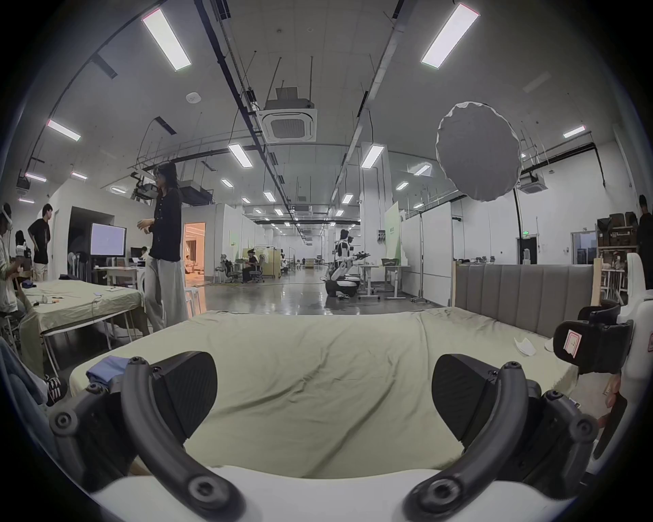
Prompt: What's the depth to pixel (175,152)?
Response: Approximately 5.17 meters.

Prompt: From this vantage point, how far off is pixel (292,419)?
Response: Looks like 0.35 meters.

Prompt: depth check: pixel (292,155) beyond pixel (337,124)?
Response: yes

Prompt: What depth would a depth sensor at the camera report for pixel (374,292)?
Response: Estimated at 4.92 meters.

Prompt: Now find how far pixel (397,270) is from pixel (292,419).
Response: Roughly 4.02 meters.

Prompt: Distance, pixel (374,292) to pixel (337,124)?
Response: It's about 5.38 meters.

